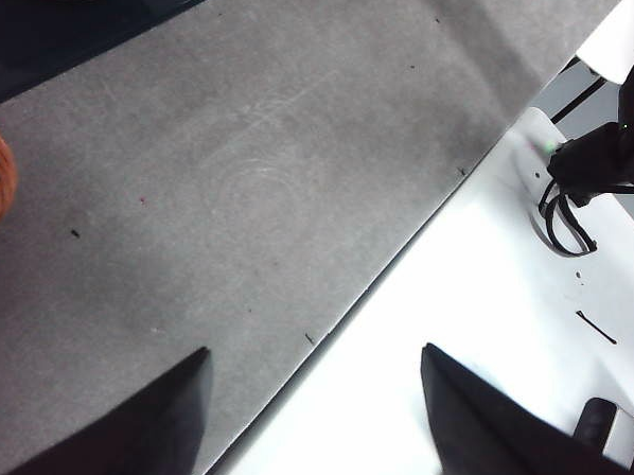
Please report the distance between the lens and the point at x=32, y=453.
~24.0 centimetres
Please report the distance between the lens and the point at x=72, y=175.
~28.5 centimetres
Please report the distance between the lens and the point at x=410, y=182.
~40.7 centimetres
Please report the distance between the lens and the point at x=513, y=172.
~47.3 centimetres
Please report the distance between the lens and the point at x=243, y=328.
~30.6 centimetres
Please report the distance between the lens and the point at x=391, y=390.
~34.3 centimetres
